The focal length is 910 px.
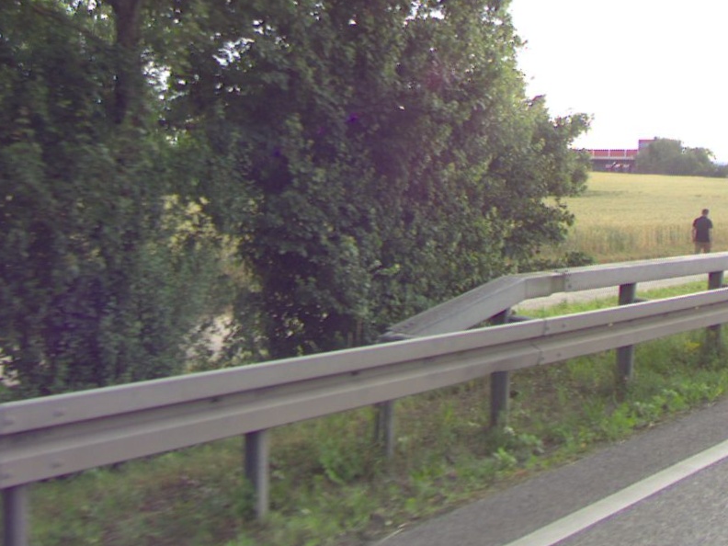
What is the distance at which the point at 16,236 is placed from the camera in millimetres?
5387

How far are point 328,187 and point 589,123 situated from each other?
5236 mm

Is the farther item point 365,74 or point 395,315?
point 395,315

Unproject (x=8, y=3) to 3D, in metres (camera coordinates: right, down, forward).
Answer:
(-2.97, -2.18, 7.18)

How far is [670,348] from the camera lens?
9606mm

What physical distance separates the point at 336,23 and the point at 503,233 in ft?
10.3

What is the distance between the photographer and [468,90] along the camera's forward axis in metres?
9.24

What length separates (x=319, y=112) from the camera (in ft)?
25.4

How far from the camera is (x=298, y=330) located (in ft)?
29.8

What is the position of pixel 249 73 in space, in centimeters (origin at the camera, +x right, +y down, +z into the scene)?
(-92, -156, 731)

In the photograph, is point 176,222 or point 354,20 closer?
point 176,222

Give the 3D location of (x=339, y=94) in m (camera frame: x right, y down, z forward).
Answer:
(-0.21, -1.47, 7.81)

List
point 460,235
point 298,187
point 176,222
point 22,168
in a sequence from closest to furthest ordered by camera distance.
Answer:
1. point 22,168
2. point 176,222
3. point 298,187
4. point 460,235

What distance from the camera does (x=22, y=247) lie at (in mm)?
5660

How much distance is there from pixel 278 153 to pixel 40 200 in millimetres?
2736

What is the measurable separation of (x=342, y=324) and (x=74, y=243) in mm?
3506

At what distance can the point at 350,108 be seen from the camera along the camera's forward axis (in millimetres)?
8159

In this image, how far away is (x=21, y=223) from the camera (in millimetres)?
5528

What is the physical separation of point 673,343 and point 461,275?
1979 millimetres

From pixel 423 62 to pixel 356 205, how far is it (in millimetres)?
1385

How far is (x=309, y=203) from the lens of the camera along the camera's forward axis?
7762mm

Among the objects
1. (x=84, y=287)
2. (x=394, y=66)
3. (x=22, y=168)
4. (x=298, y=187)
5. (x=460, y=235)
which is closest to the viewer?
(x=22, y=168)
